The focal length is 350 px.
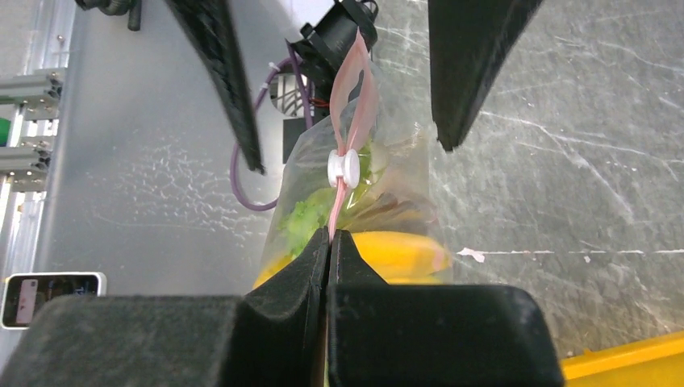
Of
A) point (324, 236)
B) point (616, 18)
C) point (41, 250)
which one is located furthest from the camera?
point (41, 250)

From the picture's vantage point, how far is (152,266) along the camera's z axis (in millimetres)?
486

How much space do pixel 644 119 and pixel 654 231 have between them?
0.142m

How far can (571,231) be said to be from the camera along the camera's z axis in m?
0.425

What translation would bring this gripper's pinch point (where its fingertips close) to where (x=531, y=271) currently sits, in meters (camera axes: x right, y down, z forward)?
(0.228, 0.078, 0.273)

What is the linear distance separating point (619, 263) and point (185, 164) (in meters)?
0.581

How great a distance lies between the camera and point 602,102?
17.68 inches

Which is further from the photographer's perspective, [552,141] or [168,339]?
[552,141]

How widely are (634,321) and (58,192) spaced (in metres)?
0.799

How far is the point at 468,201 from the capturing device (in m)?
0.448

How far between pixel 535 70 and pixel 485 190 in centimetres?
18.1

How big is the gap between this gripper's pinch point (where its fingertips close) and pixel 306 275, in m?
0.058

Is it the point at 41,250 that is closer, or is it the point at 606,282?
the point at 606,282

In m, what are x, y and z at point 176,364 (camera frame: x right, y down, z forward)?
(-0.015, 0.015, 0.030)

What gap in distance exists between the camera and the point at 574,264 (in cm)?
41.7

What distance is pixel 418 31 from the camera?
1.650 feet

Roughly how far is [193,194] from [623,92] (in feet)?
1.948

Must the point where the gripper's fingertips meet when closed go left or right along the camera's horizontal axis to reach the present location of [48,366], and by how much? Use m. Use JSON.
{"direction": "left", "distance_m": 0.020}

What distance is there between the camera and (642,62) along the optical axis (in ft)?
1.485

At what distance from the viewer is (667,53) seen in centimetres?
45.1

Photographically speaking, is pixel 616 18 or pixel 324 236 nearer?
pixel 324 236

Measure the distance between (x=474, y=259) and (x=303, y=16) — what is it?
339 millimetres

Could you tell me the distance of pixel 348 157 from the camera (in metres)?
0.135

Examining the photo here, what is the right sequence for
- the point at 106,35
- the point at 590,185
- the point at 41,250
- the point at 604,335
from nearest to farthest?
the point at 604,335, the point at 590,185, the point at 41,250, the point at 106,35

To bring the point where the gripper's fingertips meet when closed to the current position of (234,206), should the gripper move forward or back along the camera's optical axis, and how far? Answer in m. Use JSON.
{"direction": "forward", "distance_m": 0.336}

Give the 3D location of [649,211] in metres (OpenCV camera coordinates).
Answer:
(0.364, 0.024, 0.418)

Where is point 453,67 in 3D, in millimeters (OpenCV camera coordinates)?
(37, -44, 122)
